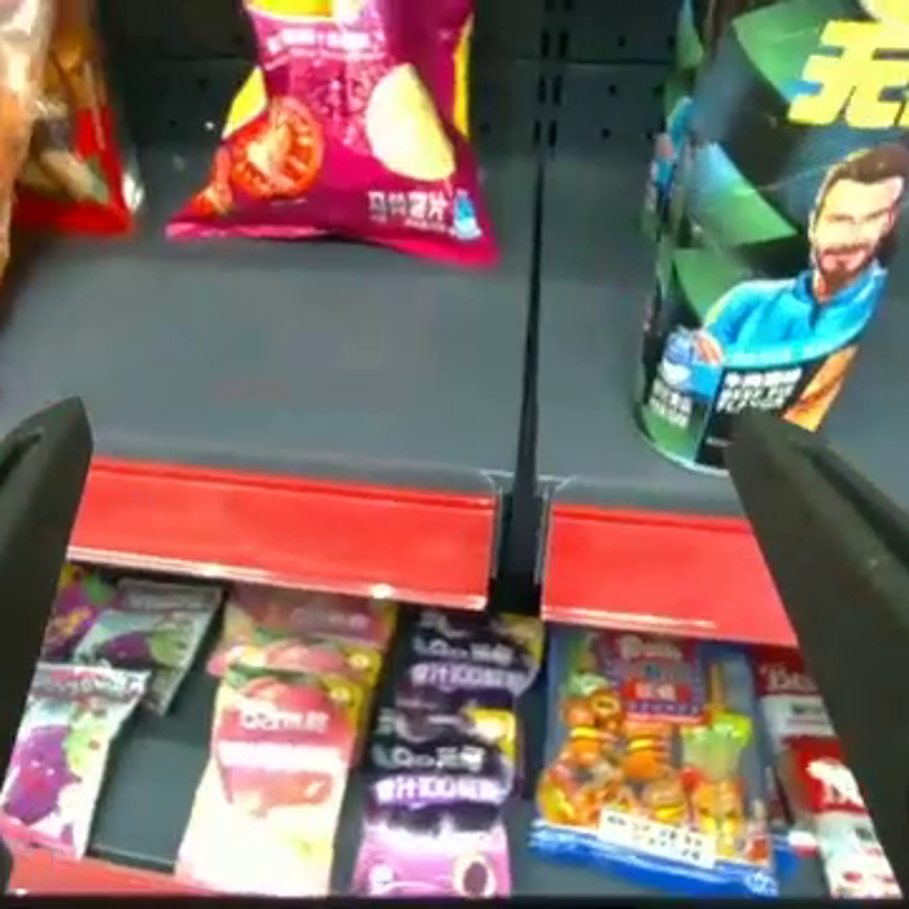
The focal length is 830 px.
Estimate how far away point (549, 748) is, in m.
0.60
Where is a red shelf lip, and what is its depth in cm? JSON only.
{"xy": [344, 539], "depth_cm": 28.5}
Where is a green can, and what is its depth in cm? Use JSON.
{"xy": [826, 74], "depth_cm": 19.2}
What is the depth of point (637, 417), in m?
0.29
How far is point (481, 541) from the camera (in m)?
0.27
